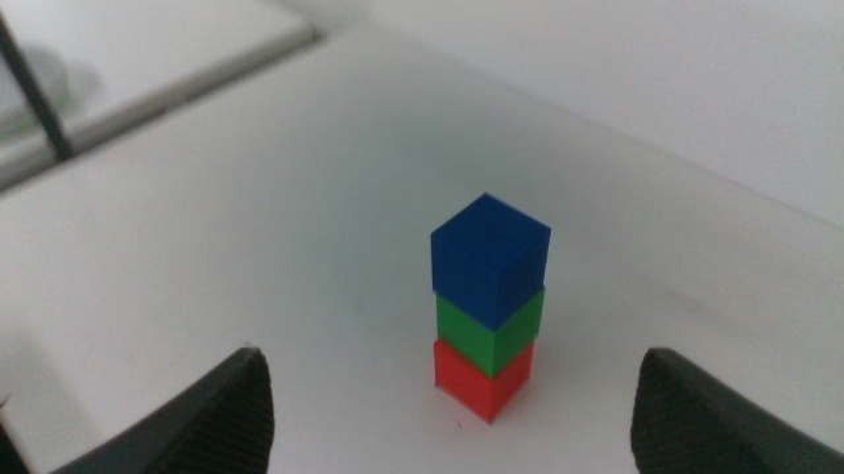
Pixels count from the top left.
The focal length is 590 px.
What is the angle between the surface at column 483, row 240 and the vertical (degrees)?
89°
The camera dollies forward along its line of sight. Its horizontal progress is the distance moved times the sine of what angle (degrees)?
46°
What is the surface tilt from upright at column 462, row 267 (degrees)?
2°
